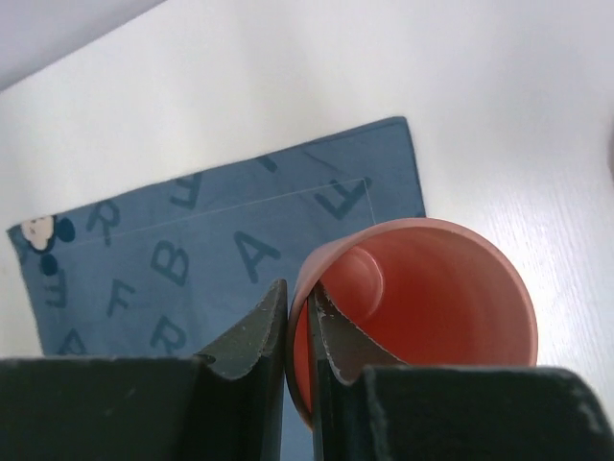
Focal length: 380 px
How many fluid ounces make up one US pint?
16 fluid ounces
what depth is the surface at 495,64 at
0.344 meters
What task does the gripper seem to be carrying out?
Grasping or placing a cup
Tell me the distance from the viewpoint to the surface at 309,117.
0.403 meters
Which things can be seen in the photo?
A reddish-pink cup, a blue mat with letters on it, a white surface, a black gripper and part of an unidentified item at the right edge are in view.
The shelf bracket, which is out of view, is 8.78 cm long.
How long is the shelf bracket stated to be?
The shelf bracket is stated to be 8.78 cm long.
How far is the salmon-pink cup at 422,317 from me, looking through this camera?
0.208 meters
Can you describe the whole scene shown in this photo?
A black gripper reaches in from the bottom edge and is at the rim of a reddish-pink cup. Beneath it, a blue mat printed with darker letters lies on a white surface. A small part of something else shows at the right edge.
